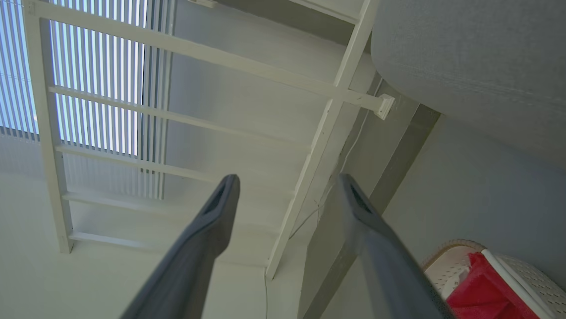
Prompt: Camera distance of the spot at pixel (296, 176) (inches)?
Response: I'd say 44.1 in.

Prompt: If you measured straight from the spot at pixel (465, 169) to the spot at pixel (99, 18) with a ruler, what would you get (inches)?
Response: Approximately 37.6 in.

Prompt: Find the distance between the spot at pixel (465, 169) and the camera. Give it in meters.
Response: I'd estimate 0.536 m.

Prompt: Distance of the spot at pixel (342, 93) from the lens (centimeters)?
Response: Approximately 72.4 cm.

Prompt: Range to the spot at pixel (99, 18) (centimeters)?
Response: Estimated at 59.3 cm.

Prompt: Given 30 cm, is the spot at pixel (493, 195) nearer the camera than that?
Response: No

